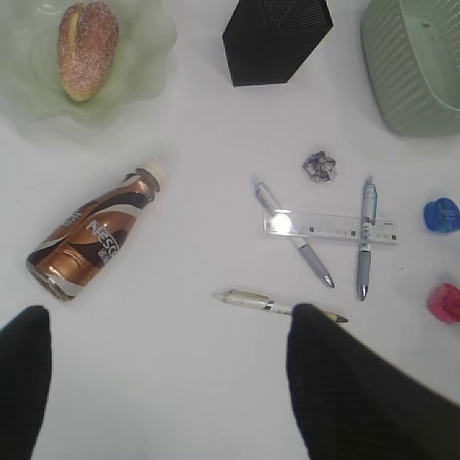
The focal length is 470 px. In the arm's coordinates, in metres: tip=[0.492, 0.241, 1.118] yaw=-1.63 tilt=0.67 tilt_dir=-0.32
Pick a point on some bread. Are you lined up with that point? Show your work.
Bread: pixel (89, 24)
Going straight down, the gripper lands at: (89, 345)
Error right in the picture ≈ -0.020 m
Error up in the picture ≈ 0.313 m
Picture right, in the arm's axes = (cos(yaw), sin(yaw)) = (cos(-1.63), sin(-1.63)) = (-0.059, -0.998)
Picture up, in the arm's axes = (-sin(yaw), cos(yaw)) = (0.998, -0.059)
Move = error right × picture right + error up × picture up = -0.020 × (-0.059, -0.998) + 0.313 × (0.998, -0.059) = (0.314, 0.001) m
Target = tip + move = (0.492, 0.241) + (0.314, 0.001) = (0.806, 0.242) m
Distance to move = √(0.314² + 0.001²) = 0.314 m
Lined up (within 0.02 m)? 0.314 ≥ 0.02, so no
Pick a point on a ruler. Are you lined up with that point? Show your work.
Ruler: pixel (286, 222)
Going straight down, the gripper lands at: (89, 345)
Error right in the picture ≈ 0.210 m
Error up in the picture ≈ 0.135 m
Picture right, in the arm's axes = (cos(yaw), sin(yaw)) = (cos(-1.63), sin(-1.63)) = (-0.059, -0.998)
Picture up, in the arm's axes = (-sin(yaw), cos(yaw)) = (0.998, -0.059)
Move = error right × picture right + error up × picture up = 0.210 × (-0.059, -0.998) + 0.135 × (0.998, -0.059) = (0.122, -0.218) m
Target = tip + move = (0.492, 0.241) + (0.122, -0.218) = (0.614, 0.023) m
Distance to move = √(0.122² + (-0.218)²) = 0.250 m
Lined up (within 0.02 m)? 0.250 ≥ 0.02, so no
